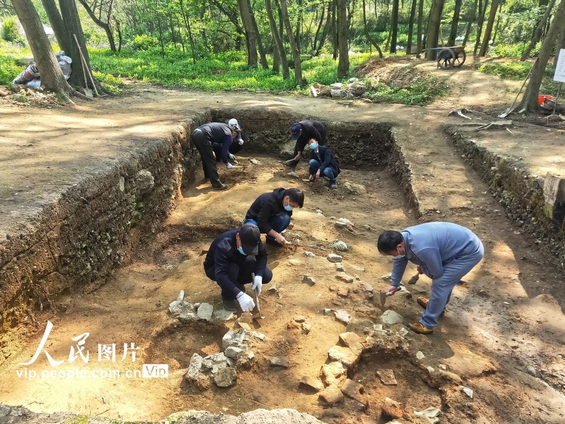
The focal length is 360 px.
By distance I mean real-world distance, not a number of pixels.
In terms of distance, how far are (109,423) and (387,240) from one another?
2.53m

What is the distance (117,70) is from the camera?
16.2 m

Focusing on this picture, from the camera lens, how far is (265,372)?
299 centimetres

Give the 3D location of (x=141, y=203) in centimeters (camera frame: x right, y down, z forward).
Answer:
(-217, -12, 544)

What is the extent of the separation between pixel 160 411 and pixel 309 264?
236 cm

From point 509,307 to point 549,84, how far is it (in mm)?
10978

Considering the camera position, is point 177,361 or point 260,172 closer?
point 177,361

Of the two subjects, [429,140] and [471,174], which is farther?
[429,140]

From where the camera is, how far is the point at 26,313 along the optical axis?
10.4 feet

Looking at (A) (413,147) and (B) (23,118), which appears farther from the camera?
(A) (413,147)

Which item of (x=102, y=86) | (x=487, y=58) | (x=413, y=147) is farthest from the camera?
(x=487, y=58)

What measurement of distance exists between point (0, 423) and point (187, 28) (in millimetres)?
21701

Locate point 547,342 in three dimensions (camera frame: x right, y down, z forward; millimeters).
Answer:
(2695, 1330, 3699)

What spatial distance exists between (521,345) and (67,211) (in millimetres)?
4940

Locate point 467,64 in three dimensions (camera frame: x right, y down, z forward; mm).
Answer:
(7796, -6211, 15258)

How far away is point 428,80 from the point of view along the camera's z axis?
1346 centimetres

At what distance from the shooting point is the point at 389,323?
3.61m

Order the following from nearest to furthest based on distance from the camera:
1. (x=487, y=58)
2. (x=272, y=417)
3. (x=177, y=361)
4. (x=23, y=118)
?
1. (x=272, y=417)
2. (x=177, y=361)
3. (x=23, y=118)
4. (x=487, y=58)

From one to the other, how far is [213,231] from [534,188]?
4.91 metres

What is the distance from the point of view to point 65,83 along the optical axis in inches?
346

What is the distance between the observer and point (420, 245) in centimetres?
337

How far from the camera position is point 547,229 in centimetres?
497

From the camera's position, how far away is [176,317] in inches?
144
